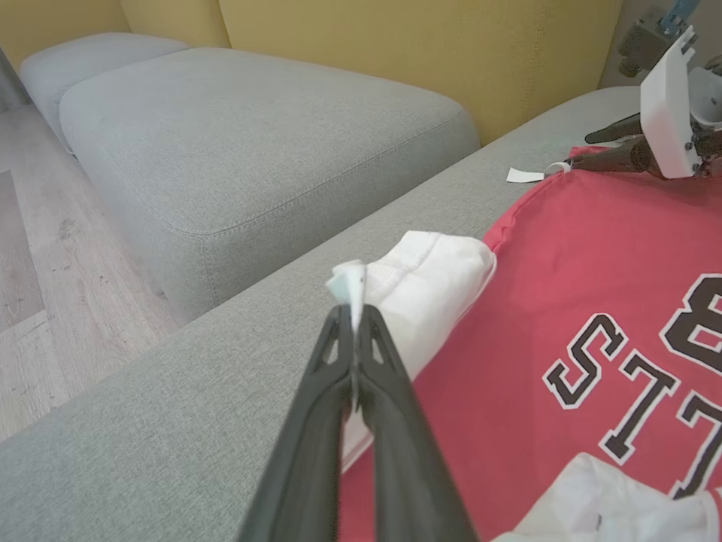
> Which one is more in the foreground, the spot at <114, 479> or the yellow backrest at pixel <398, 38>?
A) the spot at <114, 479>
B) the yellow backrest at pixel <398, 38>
A
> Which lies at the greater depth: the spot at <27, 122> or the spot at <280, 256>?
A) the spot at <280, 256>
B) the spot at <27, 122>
B
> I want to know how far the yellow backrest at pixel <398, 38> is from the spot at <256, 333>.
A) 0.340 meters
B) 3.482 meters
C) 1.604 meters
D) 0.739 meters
D
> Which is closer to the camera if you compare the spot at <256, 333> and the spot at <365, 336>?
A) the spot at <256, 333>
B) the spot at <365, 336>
B
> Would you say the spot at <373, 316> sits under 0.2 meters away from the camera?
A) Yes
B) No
A
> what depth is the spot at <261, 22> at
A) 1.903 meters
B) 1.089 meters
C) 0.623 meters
B
